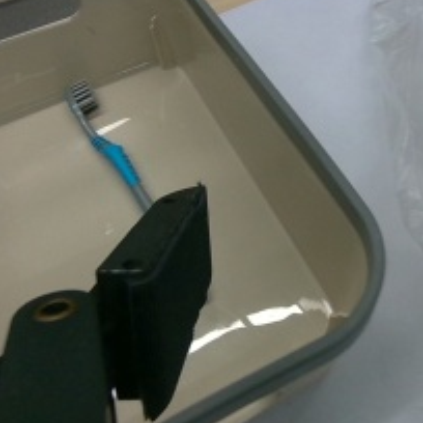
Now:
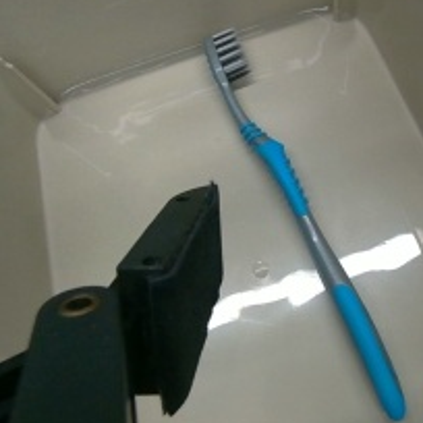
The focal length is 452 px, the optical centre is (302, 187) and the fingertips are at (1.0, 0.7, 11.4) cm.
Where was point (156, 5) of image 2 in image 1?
[23, 65]
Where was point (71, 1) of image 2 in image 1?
out of view
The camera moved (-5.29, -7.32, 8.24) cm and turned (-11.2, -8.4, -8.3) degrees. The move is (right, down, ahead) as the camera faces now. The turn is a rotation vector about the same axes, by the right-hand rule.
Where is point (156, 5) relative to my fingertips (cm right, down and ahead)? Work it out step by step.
Same point in image 1: (23, 65)
Lens distortion: small
With the camera's turn undone = (23, 65) rotated by (11.2, 8.4, 8.3) degrees = (116, -59)
Parallax in y = -59 - 5 = -64 px
Pixels from centre = -59 - 187 = -246 px
Depth = (focal length * move down - pixels from centre * move ahead) / parallax = (452 * (-7.32) - (-246) * 8.24) / (-64) = (-3308.64 - (-2027.04)) / (-64) = -1281.6 / (-64) = 20.0 cm
Right of the camera = (x - centre x) * depth / focal length = (156 - 302) * 20.0 / 452 = -6.5 cm
Down from the camera = (y - centre y) * depth / focal length = (5 - 187) * 20.0 / 452 = -8.1 cm
From the fingertips = (right, down, depth) - fingertips = (-6.5, -8.1, 20.0) - (1.0, 0.7, 11.4) = (-7.5, -8.8, 8.6) cm
Is that point where the fingertips would close? no
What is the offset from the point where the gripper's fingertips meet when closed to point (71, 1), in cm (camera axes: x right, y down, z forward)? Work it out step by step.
Same point in image 1: out of view, so can't triangulate
Depth by eye: about 18.9 cm
Right of the camera: about -9.8 cm
Down from the camera: about -7.9 cm
From the fingertips = (right, down, depth) - fingertips = (-9.8, -7.9, 18.9) - (1.0, 0.7, 11.4) = (-10.8, -8.6, 7.5) cm
Is that point where the fingertips would close? no
